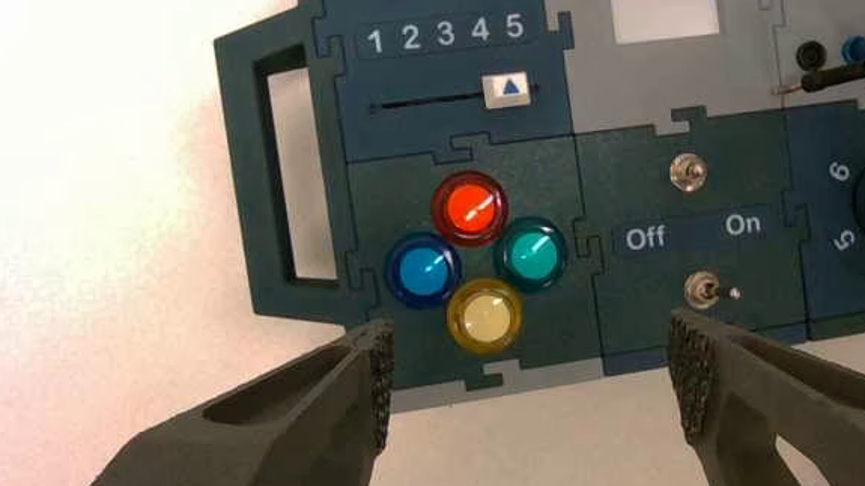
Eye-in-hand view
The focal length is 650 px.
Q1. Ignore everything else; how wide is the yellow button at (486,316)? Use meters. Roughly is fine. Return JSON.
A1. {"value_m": 0.03}

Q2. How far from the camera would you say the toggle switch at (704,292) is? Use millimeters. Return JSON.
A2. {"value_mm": 294}

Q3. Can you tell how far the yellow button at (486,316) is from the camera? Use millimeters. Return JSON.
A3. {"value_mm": 267}

